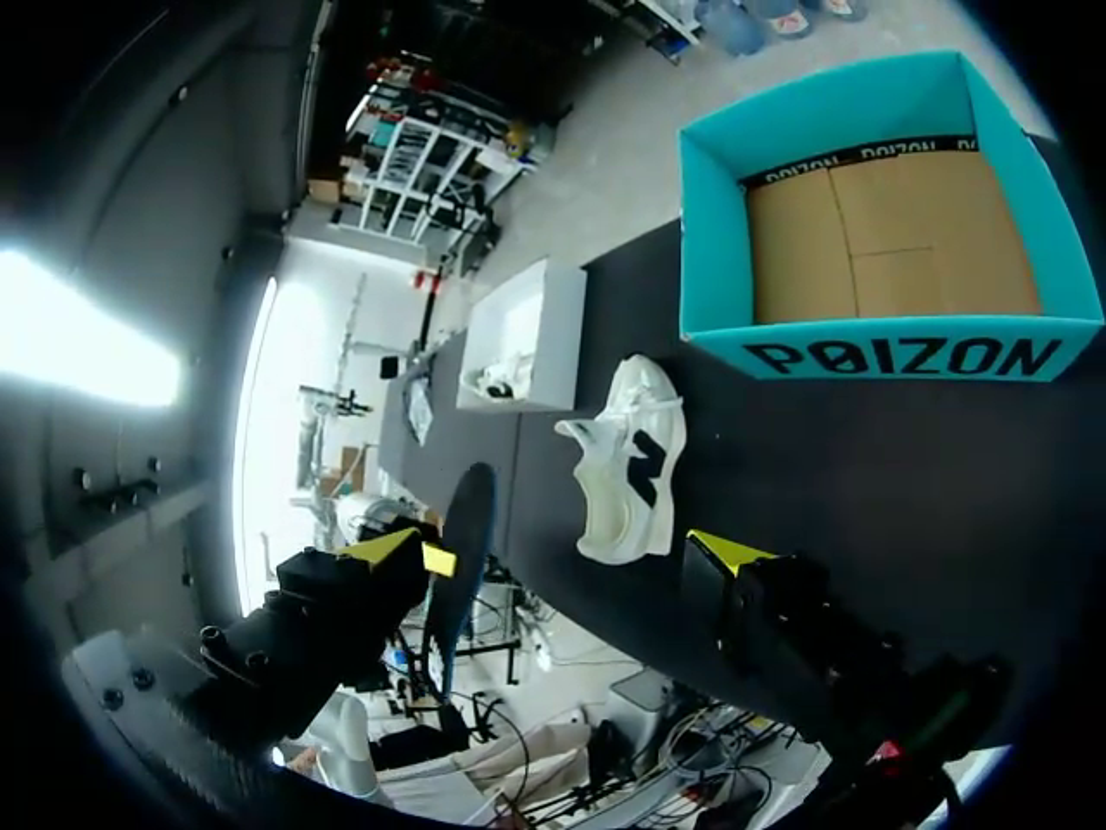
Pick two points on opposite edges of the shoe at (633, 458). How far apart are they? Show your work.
True span ≈ 15.0 cm
Opposite edges: (573, 470), (684, 449)
Span in the image = √((684 - 573)² + (470 - 449)²) = 113 px
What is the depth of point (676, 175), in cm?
156.5
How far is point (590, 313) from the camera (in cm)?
69.2
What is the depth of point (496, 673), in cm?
218.6
